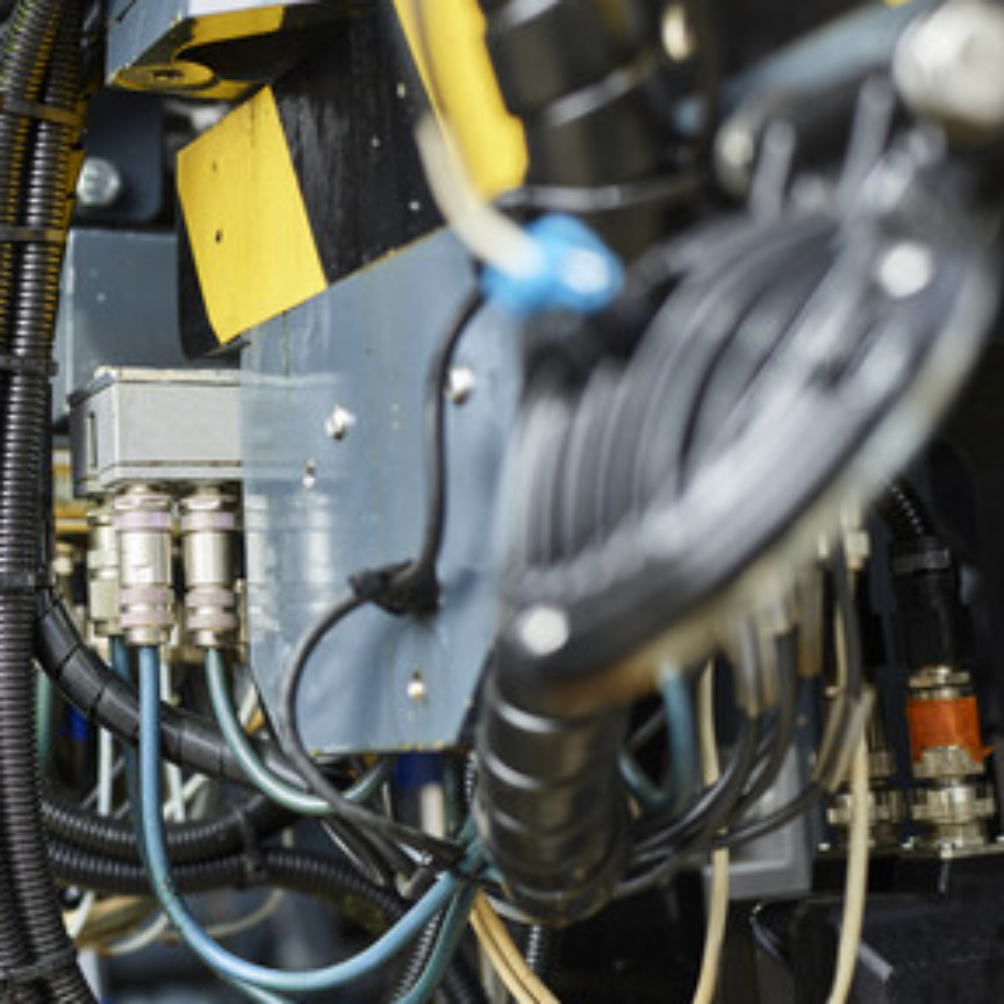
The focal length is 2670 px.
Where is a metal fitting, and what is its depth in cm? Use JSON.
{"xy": [946, 761], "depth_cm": 86.0}
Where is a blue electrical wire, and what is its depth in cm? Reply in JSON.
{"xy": [256, 974], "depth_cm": 82.8}
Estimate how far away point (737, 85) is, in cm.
65.4
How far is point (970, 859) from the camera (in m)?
0.874
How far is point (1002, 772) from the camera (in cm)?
90.3
